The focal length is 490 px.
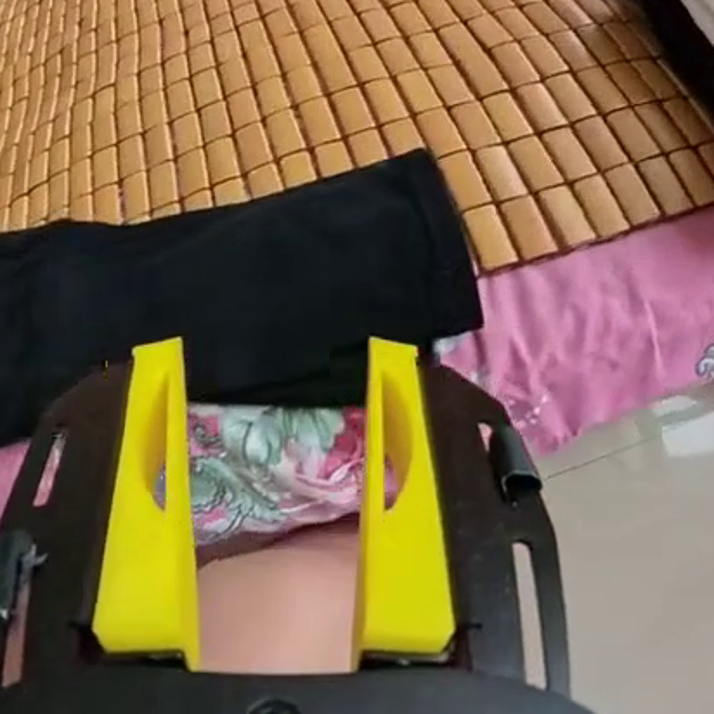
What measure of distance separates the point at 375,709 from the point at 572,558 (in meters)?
0.827

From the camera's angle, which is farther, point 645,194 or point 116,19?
point 116,19

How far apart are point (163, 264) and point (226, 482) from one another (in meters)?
0.146

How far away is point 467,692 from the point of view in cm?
4.9

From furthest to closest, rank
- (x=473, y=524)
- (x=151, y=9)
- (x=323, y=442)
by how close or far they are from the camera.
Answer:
(x=151, y=9) → (x=323, y=442) → (x=473, y=524)

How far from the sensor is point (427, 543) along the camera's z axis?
0.239 feet

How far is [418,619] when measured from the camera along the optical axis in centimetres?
6.3

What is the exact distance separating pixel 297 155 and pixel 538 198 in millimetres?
159

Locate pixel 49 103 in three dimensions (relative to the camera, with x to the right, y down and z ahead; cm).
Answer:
(-30.0, -25.7, 38.0)

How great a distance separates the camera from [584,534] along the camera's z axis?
2.430ft

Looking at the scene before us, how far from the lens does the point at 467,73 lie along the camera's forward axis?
311mm

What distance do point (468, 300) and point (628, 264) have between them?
103 mm

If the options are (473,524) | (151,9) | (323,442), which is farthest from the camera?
(151,9)

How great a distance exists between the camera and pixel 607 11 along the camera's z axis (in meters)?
0.308

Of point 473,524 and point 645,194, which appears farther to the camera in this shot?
point 645,194

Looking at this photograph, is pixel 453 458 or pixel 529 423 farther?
pixel 529 423

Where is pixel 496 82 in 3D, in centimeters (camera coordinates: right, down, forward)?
(10.4, -18.8, 30.4)

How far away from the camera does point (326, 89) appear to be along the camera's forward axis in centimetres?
32.2

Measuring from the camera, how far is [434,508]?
0.256 feet

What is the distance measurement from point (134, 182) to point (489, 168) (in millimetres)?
256

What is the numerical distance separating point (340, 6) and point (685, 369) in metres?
0.374

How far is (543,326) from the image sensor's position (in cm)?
26.6

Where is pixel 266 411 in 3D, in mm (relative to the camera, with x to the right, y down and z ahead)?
(-51, 31, 270)
